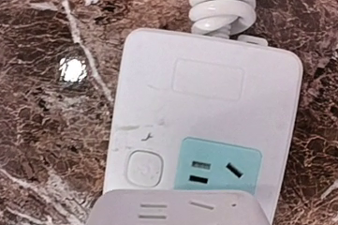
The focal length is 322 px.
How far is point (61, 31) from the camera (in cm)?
16.8
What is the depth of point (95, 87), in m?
0.169
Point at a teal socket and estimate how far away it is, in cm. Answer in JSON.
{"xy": [217, 166], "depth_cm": 13.4}
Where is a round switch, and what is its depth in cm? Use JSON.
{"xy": [142, 170], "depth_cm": 13.9}
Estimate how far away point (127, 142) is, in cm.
13.8
